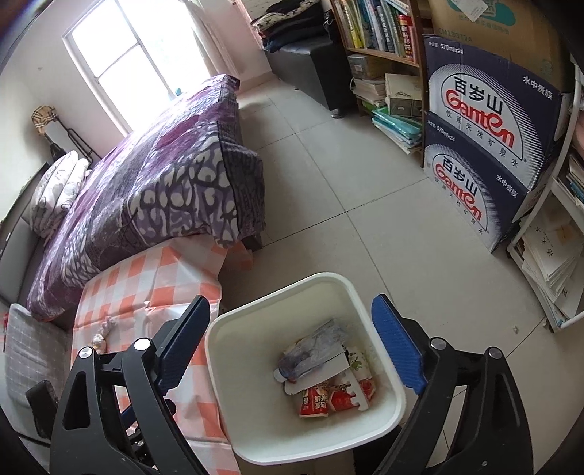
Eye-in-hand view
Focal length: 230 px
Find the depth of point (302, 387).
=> 386 mm.
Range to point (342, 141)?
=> 882 mm.
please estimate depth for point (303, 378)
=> 396 mm.
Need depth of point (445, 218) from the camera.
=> 541 mm.
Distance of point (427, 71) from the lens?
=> 375 mm.
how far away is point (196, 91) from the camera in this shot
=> 1092 mm.
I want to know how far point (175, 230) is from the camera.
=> 482 mm.
